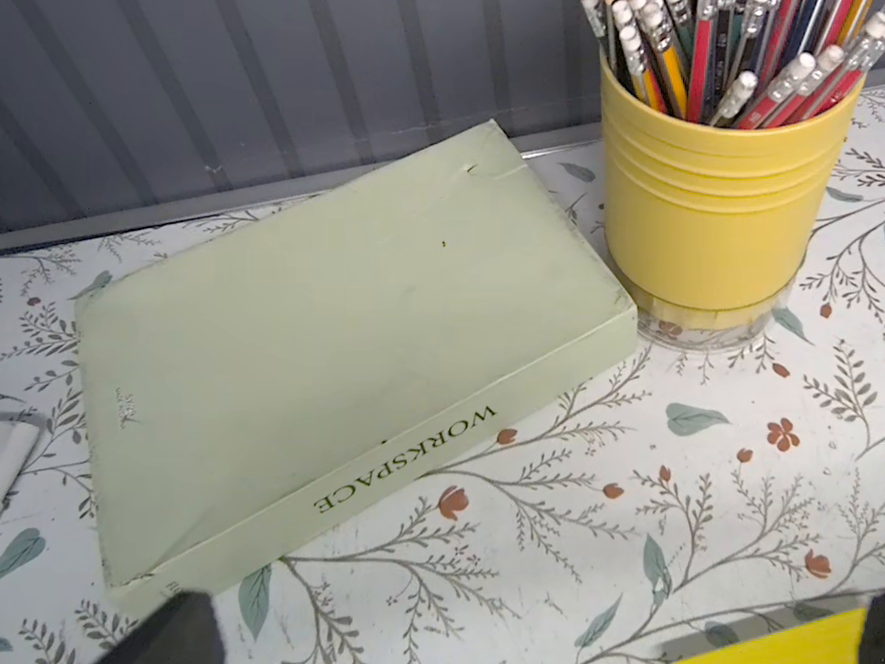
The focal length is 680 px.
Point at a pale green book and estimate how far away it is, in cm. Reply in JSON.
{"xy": [339, 346], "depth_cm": 35.6}
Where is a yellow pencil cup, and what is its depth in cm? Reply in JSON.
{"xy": [713, 199], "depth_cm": 29.2}
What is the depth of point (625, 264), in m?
0.361
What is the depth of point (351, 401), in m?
0.335
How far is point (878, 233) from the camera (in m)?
0.430
